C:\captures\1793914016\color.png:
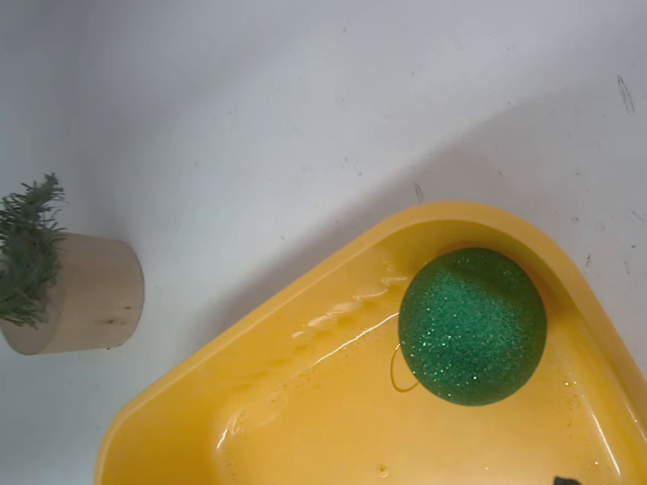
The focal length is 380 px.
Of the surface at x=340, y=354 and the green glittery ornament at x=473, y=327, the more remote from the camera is the surface at x=340, y=354.
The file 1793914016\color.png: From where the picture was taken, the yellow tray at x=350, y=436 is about 19.1 cm away.
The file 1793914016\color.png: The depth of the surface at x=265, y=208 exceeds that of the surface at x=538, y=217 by 8.0 cm.
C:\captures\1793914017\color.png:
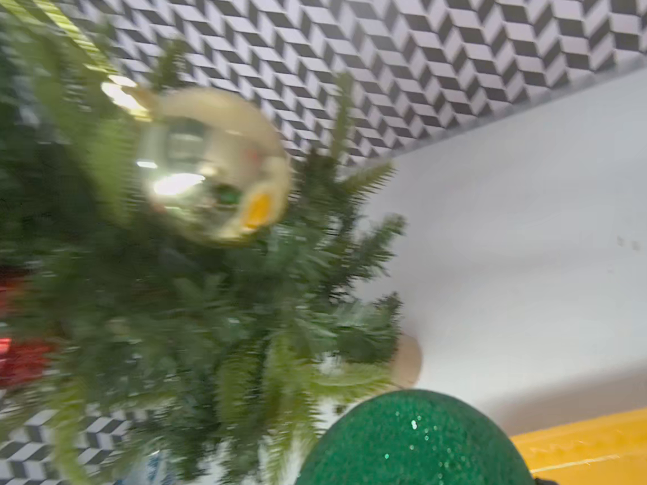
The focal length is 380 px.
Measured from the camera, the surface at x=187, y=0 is 50.0 cm away.
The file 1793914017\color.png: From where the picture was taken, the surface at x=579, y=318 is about 29.9 cm away.
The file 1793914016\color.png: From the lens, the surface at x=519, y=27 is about 18.2 cm away.
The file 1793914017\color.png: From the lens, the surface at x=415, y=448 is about 6.5 cm away.
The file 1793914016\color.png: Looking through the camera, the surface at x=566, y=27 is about 17.1 cm away.
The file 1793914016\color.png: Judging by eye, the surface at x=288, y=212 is 23.5 cm from the camera.
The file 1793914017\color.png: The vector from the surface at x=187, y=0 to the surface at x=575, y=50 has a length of 44.4 cm.
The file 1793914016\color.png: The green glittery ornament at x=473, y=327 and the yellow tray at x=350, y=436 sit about 10.4 cm from each other.
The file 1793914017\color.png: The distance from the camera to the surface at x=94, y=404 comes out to 20.5 cm.
